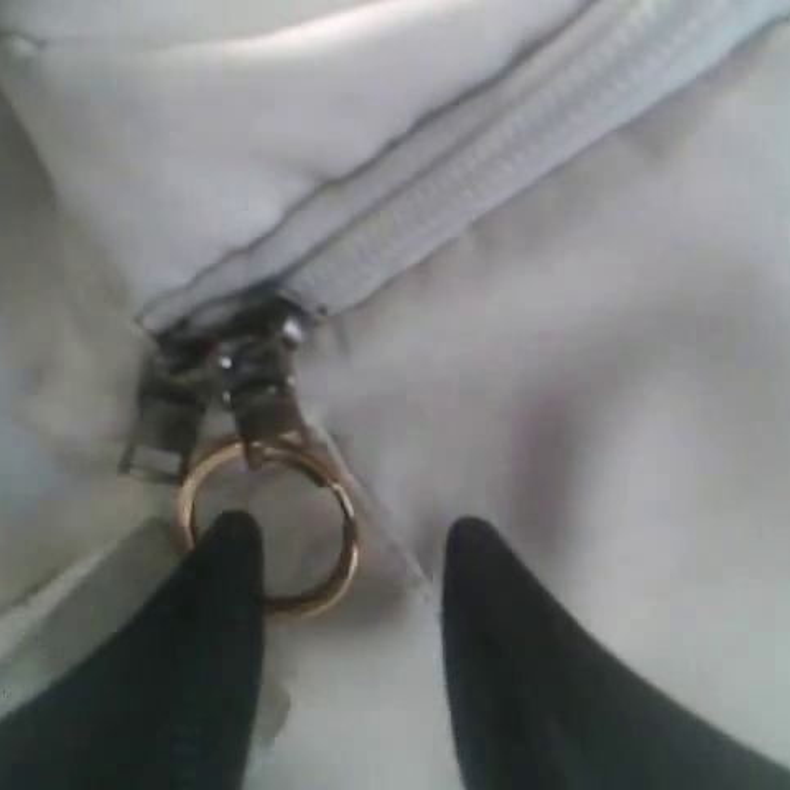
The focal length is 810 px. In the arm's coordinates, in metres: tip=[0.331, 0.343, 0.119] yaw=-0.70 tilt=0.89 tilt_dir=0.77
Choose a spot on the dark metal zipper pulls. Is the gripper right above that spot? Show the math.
Dark metal zipper pulls: at (214, 385)
Spot straight below the gripper: (332, 603)
Offset right in the picture ≈ -0.022 m
Offset up in the picture ≈ 0.031 m
Picture right, in the arm's axes = (cos(yaw), sin(yaw)) = (cos(-0.70), sin(-0.70)) = (0.765, -0.644)
Picture up, in the arm's axes = (-sin(yaw), cos(yaw)) = (0.644, 0.765)
Move = offset right · picture right + offset up · picture up = -0.022 · (0.765, -0.644) + 0.031 · (0.644, 0.765) = (0.003, 0.038) m
New position = tip + move = (0.331, 0.343) + (0.003, 0.038) = (0.334, 0.381) m
Length of the move = √(0.003² + 0.038²) = 0.038 m
Lined up (within 0.02 m)? 0.038 ≥ 0.02, so no
